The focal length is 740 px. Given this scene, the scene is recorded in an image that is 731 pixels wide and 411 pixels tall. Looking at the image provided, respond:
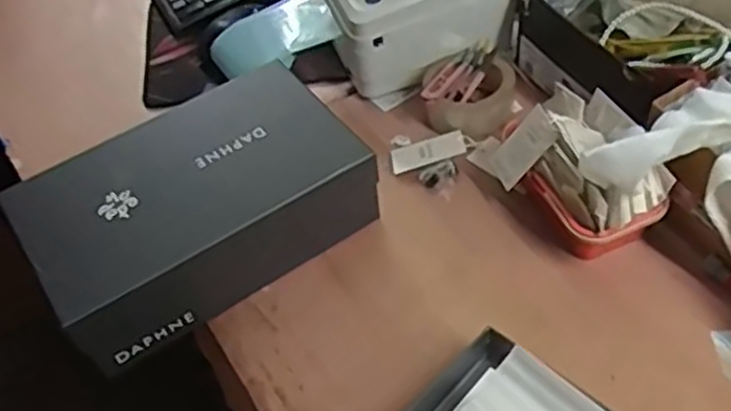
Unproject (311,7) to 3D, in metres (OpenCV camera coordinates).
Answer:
(-0.062, -0.230, 0.875)

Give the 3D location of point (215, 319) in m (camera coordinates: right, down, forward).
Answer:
(-0.137, 0.105, 0.690)

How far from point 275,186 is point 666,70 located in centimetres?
37.1

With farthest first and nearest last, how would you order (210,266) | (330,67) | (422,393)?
(330,67)
(210,266)
(422,393)

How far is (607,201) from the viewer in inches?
25.05

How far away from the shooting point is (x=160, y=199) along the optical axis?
679 mm

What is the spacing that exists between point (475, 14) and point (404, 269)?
303mm

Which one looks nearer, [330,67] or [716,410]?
[716,410]

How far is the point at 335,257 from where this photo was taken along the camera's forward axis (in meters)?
0.737

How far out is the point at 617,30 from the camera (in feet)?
2.440

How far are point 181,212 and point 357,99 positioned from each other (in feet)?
0.964

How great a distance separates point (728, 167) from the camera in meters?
0.596

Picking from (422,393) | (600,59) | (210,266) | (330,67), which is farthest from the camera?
(330,67)

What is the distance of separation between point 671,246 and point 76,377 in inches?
43.37

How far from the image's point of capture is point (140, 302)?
24.67 inches

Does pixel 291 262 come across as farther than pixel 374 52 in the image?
No

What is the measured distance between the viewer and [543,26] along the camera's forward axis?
0.813m

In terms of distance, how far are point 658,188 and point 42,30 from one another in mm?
825

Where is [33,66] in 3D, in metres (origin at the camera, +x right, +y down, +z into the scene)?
(-0.424, -0.178, 0.982)

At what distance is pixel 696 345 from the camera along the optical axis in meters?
0.640

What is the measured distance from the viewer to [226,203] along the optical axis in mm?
672

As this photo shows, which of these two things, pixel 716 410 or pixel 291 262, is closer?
pixel 716 410

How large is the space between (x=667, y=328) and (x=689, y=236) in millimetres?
90
